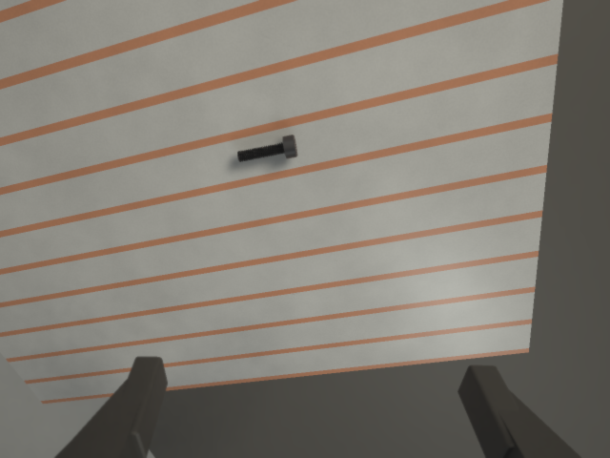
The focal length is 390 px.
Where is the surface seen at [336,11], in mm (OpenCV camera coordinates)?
(13, -95, 171)

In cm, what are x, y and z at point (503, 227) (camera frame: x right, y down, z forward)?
(10.9, -0.1, 22.6)

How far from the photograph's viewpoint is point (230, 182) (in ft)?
0.690

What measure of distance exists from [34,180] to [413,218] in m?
0.217

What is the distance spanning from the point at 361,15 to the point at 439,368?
0.768 feet

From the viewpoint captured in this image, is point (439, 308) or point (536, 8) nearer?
point (536, 8)

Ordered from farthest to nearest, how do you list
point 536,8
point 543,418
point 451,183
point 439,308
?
point 543,418 → point 439,308 → point 451,183 → point 536,8

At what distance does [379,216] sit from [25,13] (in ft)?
0.661

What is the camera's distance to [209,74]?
18.2cm

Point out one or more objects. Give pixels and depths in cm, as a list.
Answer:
- bolt [271,150]: 19.3 cm

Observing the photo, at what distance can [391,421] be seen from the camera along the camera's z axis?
317 mm

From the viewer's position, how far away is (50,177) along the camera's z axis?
0.681 feet

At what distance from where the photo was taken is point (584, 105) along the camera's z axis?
0.194 m

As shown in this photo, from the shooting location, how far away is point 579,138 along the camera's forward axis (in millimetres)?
202

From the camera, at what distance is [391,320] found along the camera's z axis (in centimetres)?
26.1

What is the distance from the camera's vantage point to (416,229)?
226 mm

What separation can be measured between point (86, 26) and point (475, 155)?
19.8 centimetres

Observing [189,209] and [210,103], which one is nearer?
[210,103]
